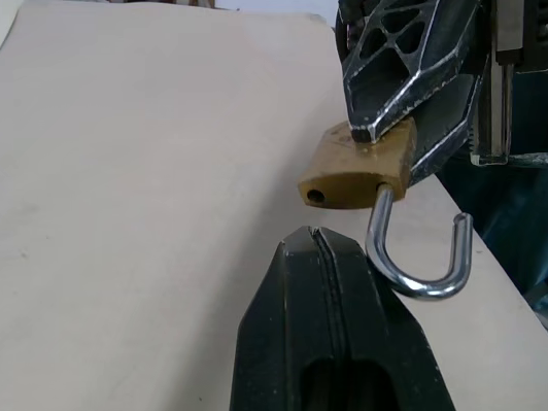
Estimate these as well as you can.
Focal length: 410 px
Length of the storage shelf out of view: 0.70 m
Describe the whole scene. A dark gripper holds a brass-coloured padlock with its silver shackle open, above a pale, plain surface. Another dark, pointed finger reaches up from the bottom of the view. A dark teal area shows at the right edge.
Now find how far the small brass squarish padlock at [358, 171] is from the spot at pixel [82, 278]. 19.2 cm
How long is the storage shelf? The storage shelf is 0.70 m long.
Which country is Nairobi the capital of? Nairobi is the capital of Kenya.
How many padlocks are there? Just one
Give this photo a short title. Open padlock in a robot gripper
